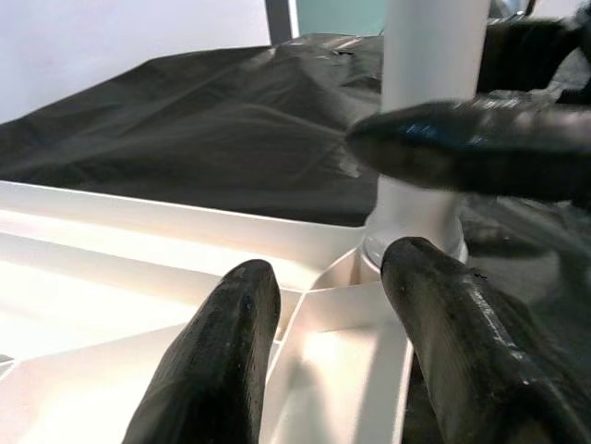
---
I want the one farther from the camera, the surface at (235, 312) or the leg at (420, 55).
the leg at (420, 55)
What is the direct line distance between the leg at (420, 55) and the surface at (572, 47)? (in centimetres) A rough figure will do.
6 cm
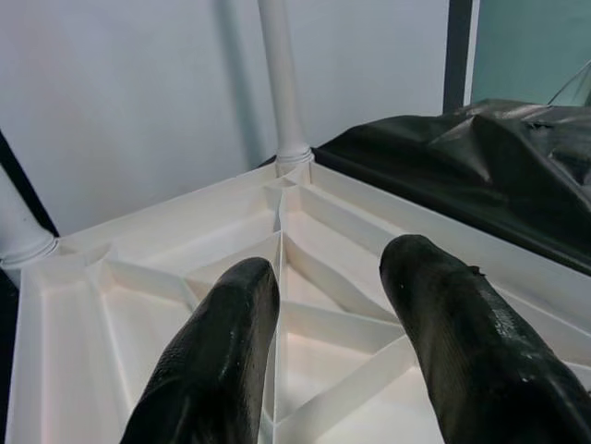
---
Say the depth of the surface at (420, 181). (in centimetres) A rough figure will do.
44 cm
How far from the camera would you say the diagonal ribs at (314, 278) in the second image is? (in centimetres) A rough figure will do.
30 cm
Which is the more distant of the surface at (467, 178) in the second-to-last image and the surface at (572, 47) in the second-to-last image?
the surface at (572, 47) in the second-to-last image
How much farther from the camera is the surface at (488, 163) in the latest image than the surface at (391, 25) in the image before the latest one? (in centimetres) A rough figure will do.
32 cm
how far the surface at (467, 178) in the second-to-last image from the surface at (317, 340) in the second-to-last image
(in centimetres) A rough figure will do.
10 cm
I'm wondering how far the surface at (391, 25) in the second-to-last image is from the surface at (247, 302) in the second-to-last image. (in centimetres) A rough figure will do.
12 cm
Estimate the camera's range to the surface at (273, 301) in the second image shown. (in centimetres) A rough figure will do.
10 cm
